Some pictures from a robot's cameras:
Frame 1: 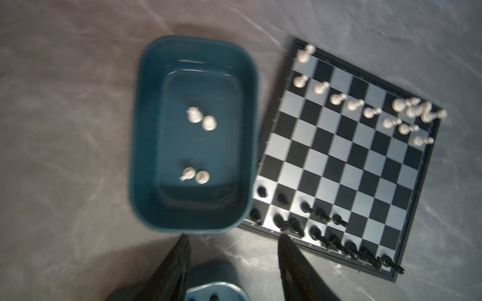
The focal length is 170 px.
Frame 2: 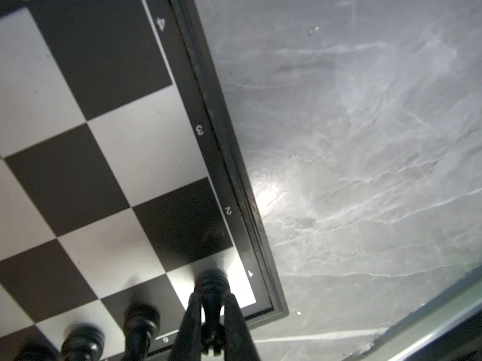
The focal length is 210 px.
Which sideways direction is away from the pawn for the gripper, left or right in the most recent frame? right
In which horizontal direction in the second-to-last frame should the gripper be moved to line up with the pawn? right
